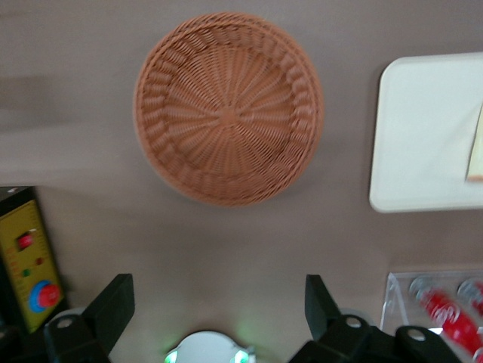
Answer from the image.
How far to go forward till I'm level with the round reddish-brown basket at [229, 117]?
14 inches
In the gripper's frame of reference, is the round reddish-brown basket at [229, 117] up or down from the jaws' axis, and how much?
4 inches up
